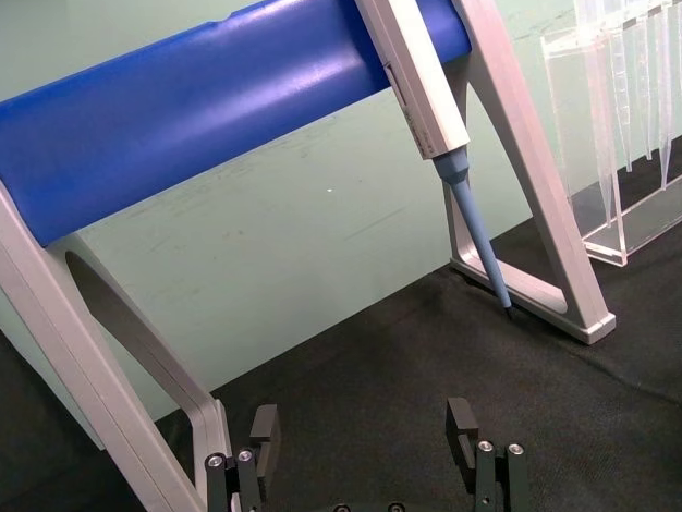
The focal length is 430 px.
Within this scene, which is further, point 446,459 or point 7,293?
point 446,459

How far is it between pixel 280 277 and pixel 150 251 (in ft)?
0.67

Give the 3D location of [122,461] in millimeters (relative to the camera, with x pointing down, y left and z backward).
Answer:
(105, 111, -220)

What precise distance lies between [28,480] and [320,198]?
1.793 feet

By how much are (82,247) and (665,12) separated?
0.45m

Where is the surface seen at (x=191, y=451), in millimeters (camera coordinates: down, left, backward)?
(160, 122, -353)

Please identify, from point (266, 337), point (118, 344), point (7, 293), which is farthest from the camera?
point (266, 337)

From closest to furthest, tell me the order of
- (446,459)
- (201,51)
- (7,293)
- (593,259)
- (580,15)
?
(7,293) < (201,51) < (446,459) < (580,15) < (593,259)

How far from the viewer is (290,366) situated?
40.5 cm

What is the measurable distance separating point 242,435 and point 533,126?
1.033 feet

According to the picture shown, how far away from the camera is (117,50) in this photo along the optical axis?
0.55m

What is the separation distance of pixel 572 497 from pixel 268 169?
0.56 metres

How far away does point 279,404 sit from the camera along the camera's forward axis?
14.33 inches

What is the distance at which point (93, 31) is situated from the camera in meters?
0.53

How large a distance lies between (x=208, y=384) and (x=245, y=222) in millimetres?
290

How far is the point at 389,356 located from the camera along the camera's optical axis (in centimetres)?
36.0

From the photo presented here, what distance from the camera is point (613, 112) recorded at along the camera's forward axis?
1.138 ft

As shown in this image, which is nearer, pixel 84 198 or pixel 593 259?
pixel 84 198

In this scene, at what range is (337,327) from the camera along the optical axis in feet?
1.41

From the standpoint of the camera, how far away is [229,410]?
15.21 inches

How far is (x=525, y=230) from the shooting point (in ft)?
1.40

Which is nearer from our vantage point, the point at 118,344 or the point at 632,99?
the point at 632,99

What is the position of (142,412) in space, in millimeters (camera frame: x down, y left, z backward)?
(82, 104, -226)
